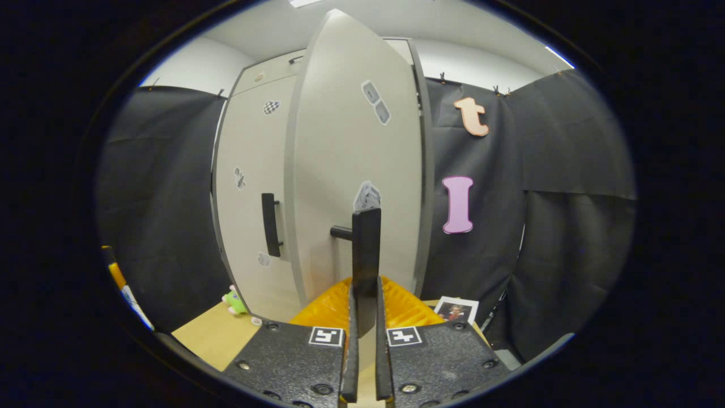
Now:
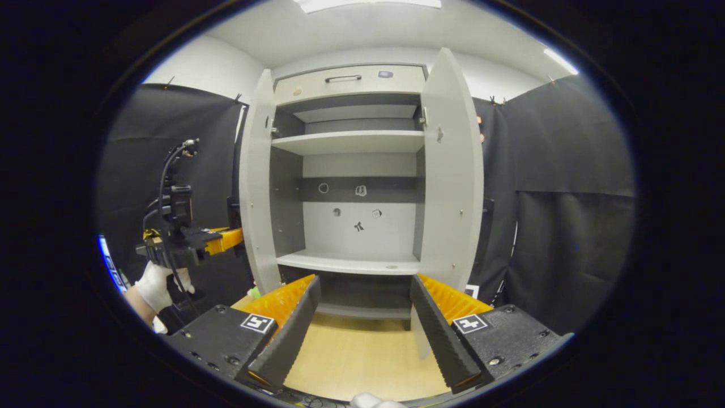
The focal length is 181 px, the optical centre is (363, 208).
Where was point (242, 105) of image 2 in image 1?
[225, 100]
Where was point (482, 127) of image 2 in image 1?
[486, 118]
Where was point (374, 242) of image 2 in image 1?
hidden
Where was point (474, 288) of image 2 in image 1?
[474, 299]
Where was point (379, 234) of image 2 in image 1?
hidden
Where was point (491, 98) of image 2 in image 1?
[495, 88]
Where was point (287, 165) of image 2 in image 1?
hidden
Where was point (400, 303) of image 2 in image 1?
hidden
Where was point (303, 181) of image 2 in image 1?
hidden
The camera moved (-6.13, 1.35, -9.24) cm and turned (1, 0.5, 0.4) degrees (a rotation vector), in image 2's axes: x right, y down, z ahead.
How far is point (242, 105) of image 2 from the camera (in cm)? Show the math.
In image 1: (225, 100)
Lens distortion: too large to triangulate
Depth ≈ 59.1 cm
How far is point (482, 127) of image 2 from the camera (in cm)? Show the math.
In image 1: (486, 118)
Lens distortion: too large to triangulate
Depth ≈ 63.3 cm
